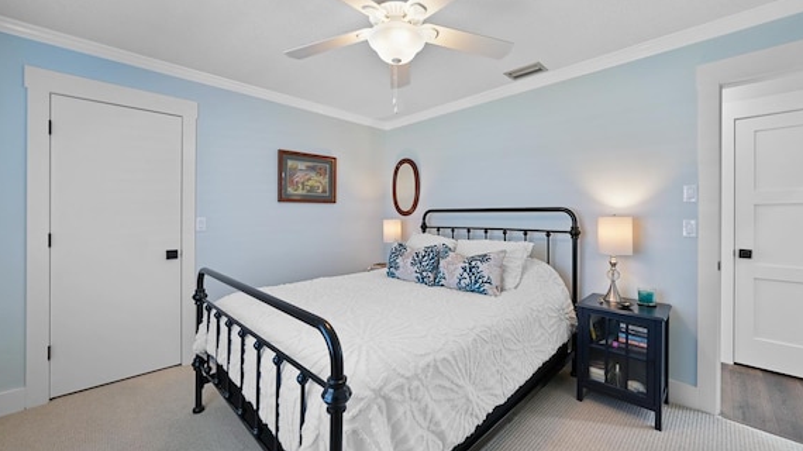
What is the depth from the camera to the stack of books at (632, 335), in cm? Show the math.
Edges: (618, 333), (647, 340)
Physical size across the line of sight ≈ 19.2 cm
Size in pixels = √((647 − 618)² + (340 − 333)²) = 30 px
Focal length ≈ 360 px
Distance from the camera = focal length × physical size / size in pixels = 360 × 19.2 / 30 = 230.4 cm
